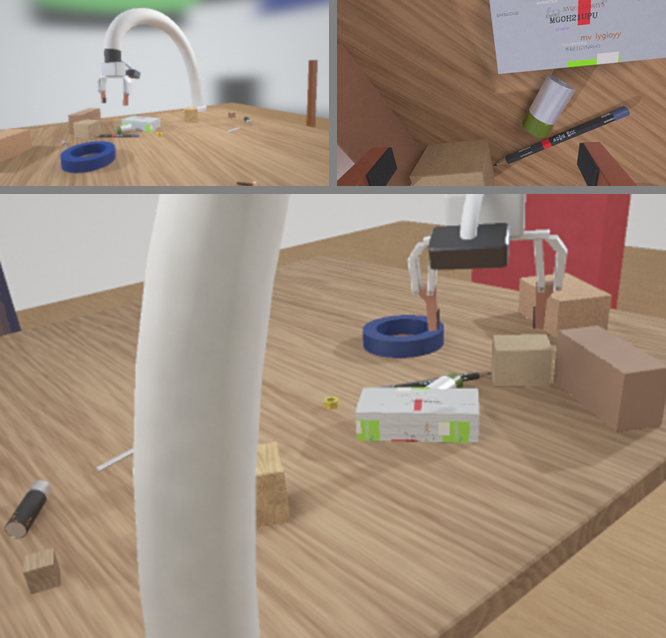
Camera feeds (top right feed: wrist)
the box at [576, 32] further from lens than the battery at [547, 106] No
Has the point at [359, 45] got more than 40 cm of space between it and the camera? No
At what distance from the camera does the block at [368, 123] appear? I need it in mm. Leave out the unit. 172
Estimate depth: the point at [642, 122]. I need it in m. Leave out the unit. 0.199
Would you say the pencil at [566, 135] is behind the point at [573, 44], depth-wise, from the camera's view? Yes
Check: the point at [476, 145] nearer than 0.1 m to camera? No
